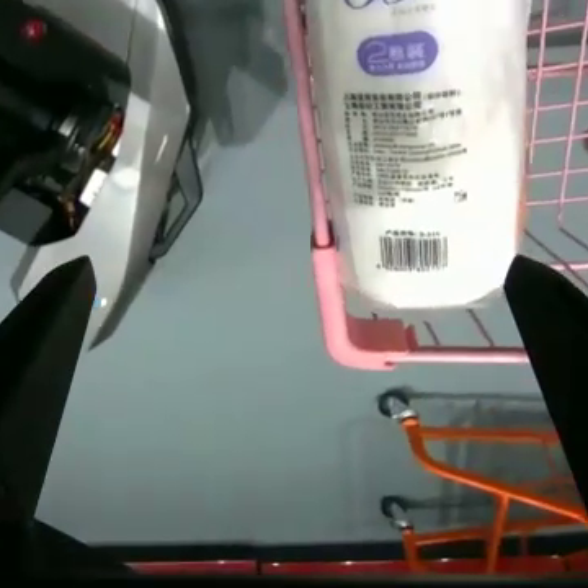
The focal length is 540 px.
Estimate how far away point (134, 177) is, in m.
0.77
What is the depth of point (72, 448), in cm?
151.6
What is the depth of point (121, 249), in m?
0.84
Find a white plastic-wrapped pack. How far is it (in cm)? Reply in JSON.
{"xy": [418, 59], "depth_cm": 16.5}
